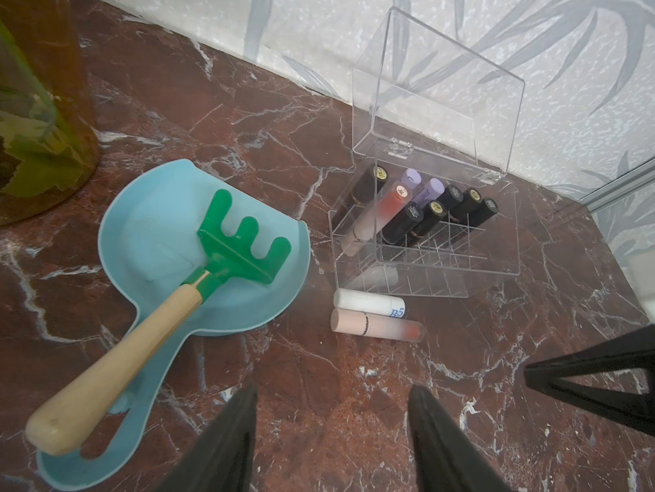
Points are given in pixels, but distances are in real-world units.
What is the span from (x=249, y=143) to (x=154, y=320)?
0.662ft

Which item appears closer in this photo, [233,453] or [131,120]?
[233,453]

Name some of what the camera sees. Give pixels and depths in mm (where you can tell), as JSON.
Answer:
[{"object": "wooden handle", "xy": [125, 355], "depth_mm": 140}, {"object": "pale blue scoop", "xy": [143, 213], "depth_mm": 219}, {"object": "organizer", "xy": [450, 280]}]

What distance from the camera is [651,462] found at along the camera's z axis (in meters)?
0.337

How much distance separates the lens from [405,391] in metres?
0.245

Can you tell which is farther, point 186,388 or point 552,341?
point 552,341

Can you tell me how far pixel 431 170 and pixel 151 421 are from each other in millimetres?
285

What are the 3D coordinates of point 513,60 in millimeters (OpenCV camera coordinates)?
(281, -262, 409)

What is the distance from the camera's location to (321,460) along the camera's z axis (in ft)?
0.645

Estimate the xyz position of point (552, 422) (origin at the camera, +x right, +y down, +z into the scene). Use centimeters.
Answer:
(24.9, 18.2, 30.1)

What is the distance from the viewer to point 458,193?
27.9 centimetres

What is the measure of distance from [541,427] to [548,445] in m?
0.016

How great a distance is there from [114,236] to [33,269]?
0.047 meters

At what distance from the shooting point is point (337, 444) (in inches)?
8.08

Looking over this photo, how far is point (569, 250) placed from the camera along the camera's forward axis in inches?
19.64

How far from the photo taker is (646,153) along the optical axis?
0.565 meters

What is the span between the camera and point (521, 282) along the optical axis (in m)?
0.392

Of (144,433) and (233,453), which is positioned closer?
(233,453)
